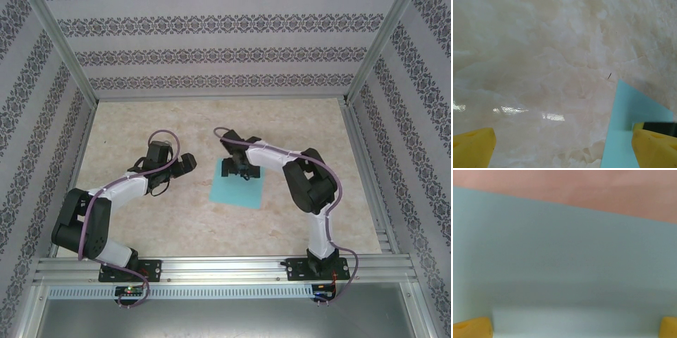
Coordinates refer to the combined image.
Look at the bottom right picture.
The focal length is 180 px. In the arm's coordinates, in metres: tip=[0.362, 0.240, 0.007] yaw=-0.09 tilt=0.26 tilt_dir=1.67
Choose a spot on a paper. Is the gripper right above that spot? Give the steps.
Paper: pixel (565, 260)
Spot straight below the gripper: (576, 325)
Gap right in the image ≈ -0.005 m
Gap up in the image ≈ 0.035 m
Image right, in the arm's axes = (cos(yaw), sin(yaw)) = (cos(-0.09), sin(-0.09)) = (0.996, -0.090)
Image up, in the arm's axes = (-sin(yaw), cos(yaw)) = (0.090, 0.996)
Move = gap right × image right + gap up × image up = -0.005 × (0.996, -0.090) + 0.035 × (0.090, 0.996) = (-0.002, 0.035) m
Target = tip + move = (0.362, 0.240) + (-0.002, 0.035) = (0.360, 0.275) m
Distance to move = √((-0.002)² + 0.035²) = 0.035 m
Lined up (within 0.02 m)? 0.035 ≥ 0.02, so no
